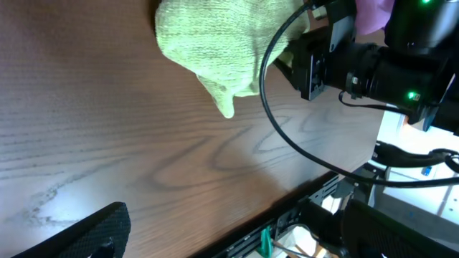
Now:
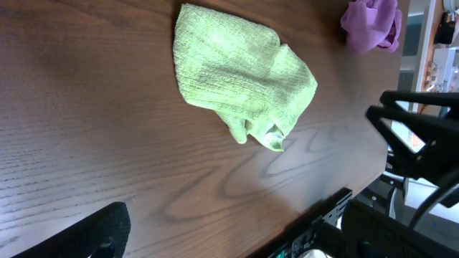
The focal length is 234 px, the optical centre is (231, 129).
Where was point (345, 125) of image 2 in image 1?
[340, 108]
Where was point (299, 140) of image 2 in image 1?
[294, 119]
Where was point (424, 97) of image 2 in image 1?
moved
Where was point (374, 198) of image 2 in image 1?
[356, 184]
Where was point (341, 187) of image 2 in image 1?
[329, 170]
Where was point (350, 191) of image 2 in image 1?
[336, 175]
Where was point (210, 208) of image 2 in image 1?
[200, 179]
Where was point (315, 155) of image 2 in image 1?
[308, 135]
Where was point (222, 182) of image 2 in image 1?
[214, 153]
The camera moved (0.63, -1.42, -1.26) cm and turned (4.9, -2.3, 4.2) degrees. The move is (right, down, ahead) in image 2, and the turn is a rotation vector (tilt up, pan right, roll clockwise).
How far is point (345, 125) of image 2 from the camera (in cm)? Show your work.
In image 1: (340, 108)
Lens distortion: small
Corrected for the turn = (340, 108) rotated by (-4.9, 2.3, -4.2) degrees = (350, 119)
Parallax in y = 119 − 125 = -6 px, too small to triangulate
Depth ≈ 60.9 cm
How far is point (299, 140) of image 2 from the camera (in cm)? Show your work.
In image 1: (294, 119)
Lens distortion: small
Corrected for the turn = (294, 119) rotated by (-4.9, 2.3, -4.2) degrees = (304, 134)
Parallax in y = 134 − 140 = -6 px, too small to triangulate
Depth ≈ 47.5 cm
